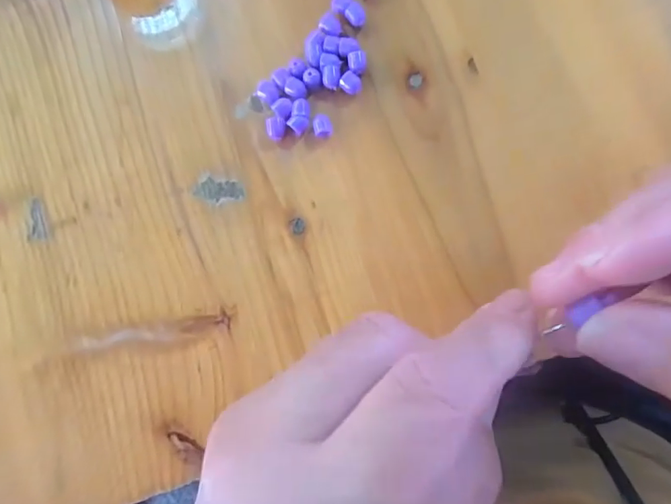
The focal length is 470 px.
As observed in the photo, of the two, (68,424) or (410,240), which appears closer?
(410,240)

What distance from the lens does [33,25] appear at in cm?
25.6

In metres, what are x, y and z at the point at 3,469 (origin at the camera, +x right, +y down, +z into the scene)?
(-0.152, 0.100, 0.230)

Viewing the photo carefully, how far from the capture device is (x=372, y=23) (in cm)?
22.0

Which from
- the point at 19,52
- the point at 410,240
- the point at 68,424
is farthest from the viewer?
the point at 19,52

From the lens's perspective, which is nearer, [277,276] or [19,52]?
[277,276]

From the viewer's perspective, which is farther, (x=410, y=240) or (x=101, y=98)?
(x=101, y=98)

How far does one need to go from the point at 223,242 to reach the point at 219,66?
3.34 inches

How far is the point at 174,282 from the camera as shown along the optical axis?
22.3 centimetres

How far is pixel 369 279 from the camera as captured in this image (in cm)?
20.7

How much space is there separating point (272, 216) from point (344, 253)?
0.037 metres

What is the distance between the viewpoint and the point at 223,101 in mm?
228

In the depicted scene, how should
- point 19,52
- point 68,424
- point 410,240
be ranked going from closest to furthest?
point 410,240 < point 68,424 < point 19,52

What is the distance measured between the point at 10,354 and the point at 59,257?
0.051 m

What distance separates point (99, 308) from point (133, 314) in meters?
0.018

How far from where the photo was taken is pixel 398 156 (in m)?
0.211

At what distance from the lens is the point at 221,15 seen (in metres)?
0.235

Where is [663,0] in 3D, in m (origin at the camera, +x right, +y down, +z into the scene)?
(0.141, -0.108, 0.195)

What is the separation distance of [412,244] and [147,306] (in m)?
0.124

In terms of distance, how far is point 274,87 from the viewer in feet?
0.717

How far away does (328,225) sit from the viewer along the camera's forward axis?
0.699ft

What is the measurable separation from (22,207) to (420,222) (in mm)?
192

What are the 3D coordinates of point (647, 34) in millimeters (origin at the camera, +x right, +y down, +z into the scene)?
(133, -93, 194)
